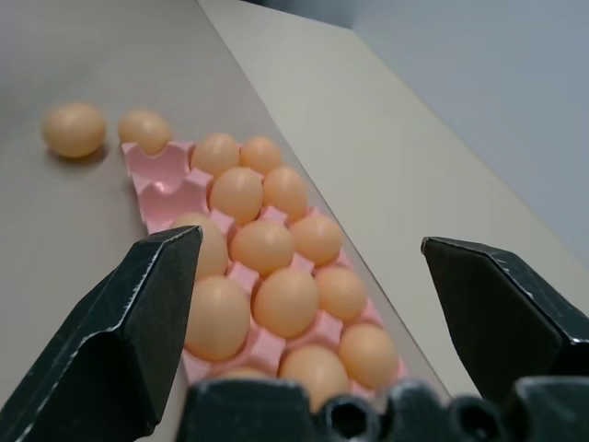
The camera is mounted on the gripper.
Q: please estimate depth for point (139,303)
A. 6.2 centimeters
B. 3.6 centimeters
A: A
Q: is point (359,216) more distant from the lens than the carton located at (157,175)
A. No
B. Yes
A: B
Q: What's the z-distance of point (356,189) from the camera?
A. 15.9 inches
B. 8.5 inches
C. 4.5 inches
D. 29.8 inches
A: A
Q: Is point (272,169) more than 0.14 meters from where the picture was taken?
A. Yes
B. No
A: A
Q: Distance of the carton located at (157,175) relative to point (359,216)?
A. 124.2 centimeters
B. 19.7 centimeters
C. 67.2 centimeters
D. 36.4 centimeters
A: B
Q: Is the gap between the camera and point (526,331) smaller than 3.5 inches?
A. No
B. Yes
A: B
